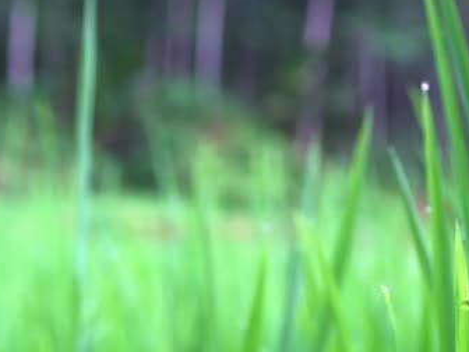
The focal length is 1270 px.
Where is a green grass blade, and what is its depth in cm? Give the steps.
Position in the image: (353, 196)
Endpoints: (337, 278), (370, 111)
Size in the image = √((370 − 337)² + (278 − 111)²) = 170 px
True size ≈ 14.0 cm
Depth = focal length × true size ÷ size in the image = 1270 × 14.0 ÷ 170 = 104.6 cm
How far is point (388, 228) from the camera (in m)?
1.130
